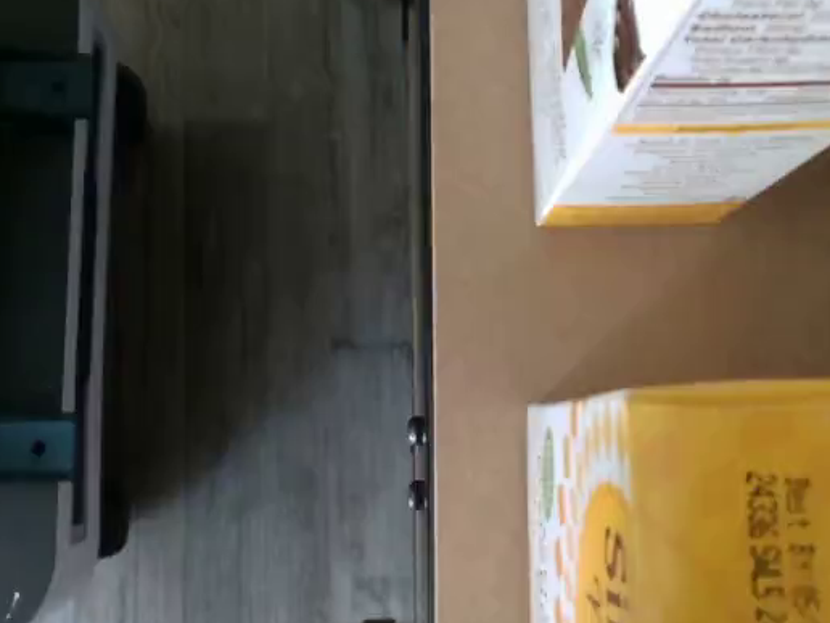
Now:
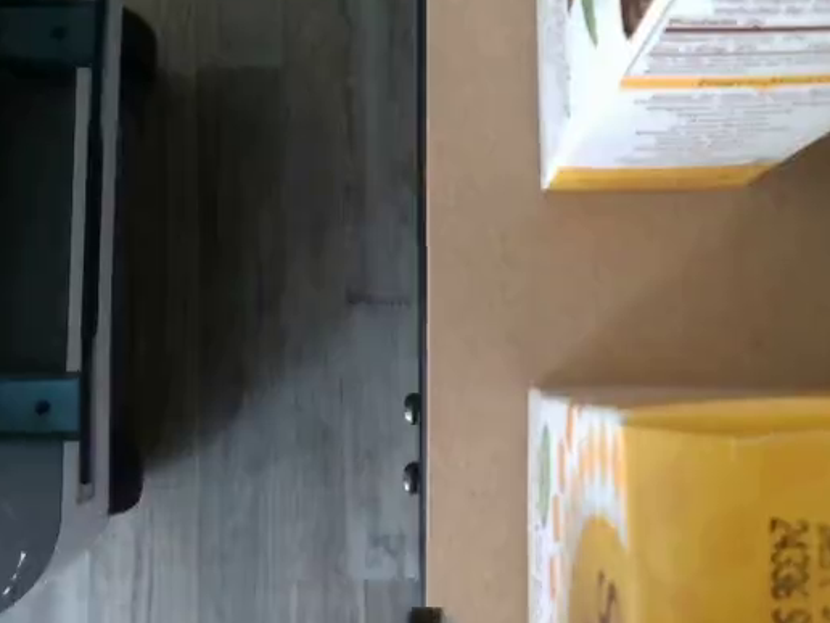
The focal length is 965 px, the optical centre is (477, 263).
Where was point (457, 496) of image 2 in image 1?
[463, 505]
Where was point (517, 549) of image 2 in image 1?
[518, 553]
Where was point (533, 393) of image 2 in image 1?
[532, 408]
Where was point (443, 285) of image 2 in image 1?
[448, 313]
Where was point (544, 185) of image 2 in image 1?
[538, 222]
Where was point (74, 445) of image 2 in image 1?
[68, 485]
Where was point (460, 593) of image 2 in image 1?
[466, 597]
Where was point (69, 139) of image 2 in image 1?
[67, 189]
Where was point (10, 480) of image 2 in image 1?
[4, 522]
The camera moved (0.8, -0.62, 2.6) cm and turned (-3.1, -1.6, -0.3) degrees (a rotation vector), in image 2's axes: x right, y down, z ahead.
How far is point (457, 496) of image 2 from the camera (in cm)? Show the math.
In image 1: (463, 505)
Lens distortion: small
With the camera's turn undone = (463, 505) rotated by (3.1, 1.6, 0.3) degrees = (489, 450)
Parallax in y = 450 - 496 = -46 px
Pixels from centre = 450 - 263 = 187 px
Depth = (focal length * move down - pixels from centre * move ahead) / parallax = (965 * (-0.62) - 187 * 2.6) / (-46) = (-598.3 - 486.2) / (-46) = -1084.5 / (-46) = 23.6 cm
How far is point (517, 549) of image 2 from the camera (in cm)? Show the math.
In image 1: (518, 553)
Lens distortion: small
With the camera's turn undone = (518, 553) rotated by (3.1, 1.6, 0.3) degrees = (543, 498)
Parallax in y = 498 - 549 = -51 px
Pixels from centre = 498 - 263 = 235 px
Depth = (focal length * move down - pixels from centre * move ahead) / parallax = (965 * (-0.62) - 235 * 2.6) / (-51) = (-598.3 - 611) / (-51) = -1209.3 / (-51) = 23.7 cm
